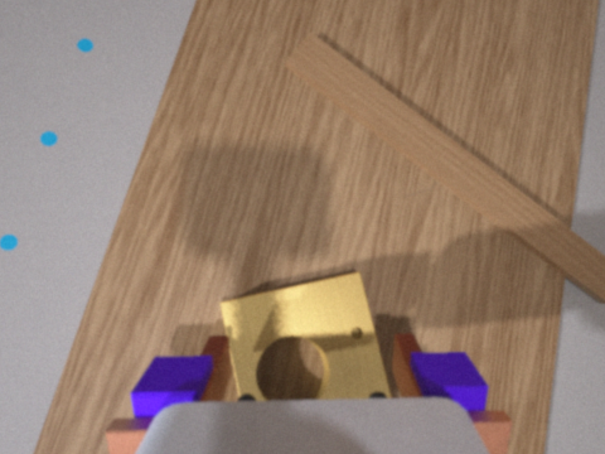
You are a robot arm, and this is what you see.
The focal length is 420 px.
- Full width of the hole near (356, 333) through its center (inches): 0.2 inches
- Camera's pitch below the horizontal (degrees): 74 deg
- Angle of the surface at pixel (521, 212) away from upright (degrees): 90 deg
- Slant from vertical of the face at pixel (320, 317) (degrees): 90 deg
